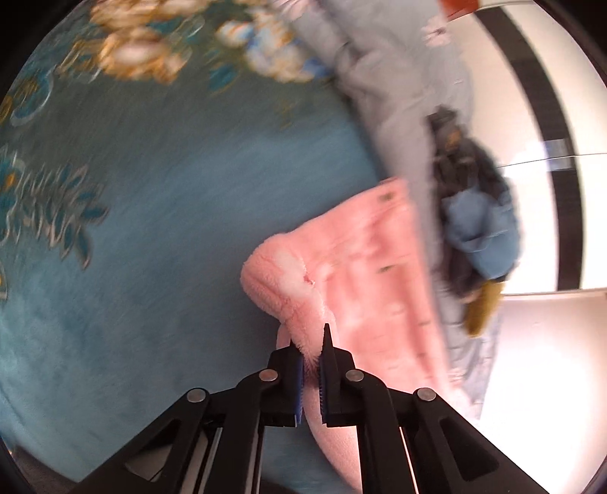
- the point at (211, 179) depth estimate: 16.0 cm
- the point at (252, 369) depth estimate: 16.7 cm
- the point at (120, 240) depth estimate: 11.7 cm
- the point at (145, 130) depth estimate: 12.5 cm
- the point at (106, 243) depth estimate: 11.0 cm
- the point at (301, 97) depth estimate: 22.0 cm
